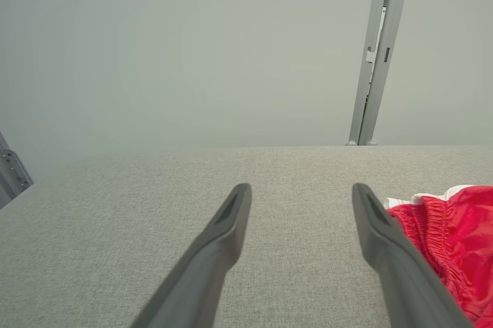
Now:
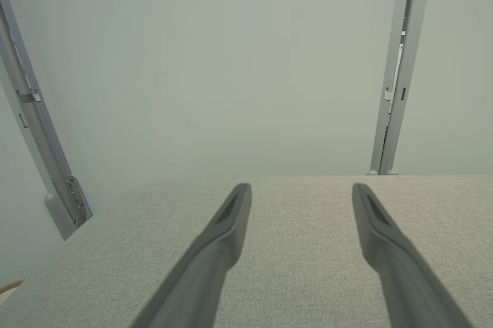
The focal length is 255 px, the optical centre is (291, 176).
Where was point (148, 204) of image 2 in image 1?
[80, 182]
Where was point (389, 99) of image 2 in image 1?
[371, 61]
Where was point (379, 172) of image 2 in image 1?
[358, 142]
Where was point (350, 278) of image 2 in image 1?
[323, 271]
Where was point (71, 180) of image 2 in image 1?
[8, 155]
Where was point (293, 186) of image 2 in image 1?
[260, 158]
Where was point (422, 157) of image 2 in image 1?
[404, 126]
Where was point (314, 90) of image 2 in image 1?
[287, 48]
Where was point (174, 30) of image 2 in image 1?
out of view
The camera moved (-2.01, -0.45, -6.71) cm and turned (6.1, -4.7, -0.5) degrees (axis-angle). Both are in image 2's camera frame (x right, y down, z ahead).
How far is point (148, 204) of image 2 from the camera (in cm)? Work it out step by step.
Match in image 1: (80, 182)
Lens distortion: too large to triangulate
Depth by eye ≈ 42.5 cm
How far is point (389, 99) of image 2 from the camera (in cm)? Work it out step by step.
Match in image 1: (371, 61)
Lens distortion: small
With the camera's turn undone = (371, 61) rotated by (-6.1, 4.7, 0.5) degrees = (392, 90)
Shift in y = 90 - 99 = -9 px, too small to triangulate
Depth by eye ≈ 72.3 cm
